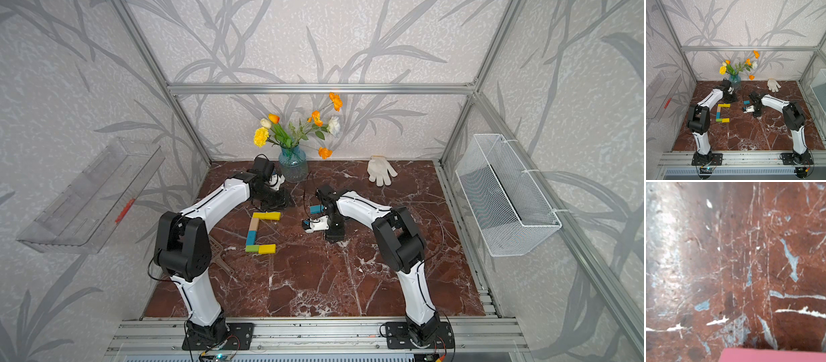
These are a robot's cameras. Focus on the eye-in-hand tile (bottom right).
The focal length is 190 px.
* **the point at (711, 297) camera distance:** 4.2 inches
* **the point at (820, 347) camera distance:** 4.0 inches
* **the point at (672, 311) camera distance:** 4.5 inches
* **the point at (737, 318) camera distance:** 4.2 inches
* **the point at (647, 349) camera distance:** 4.9 inches
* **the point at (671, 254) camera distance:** 4.1 inches
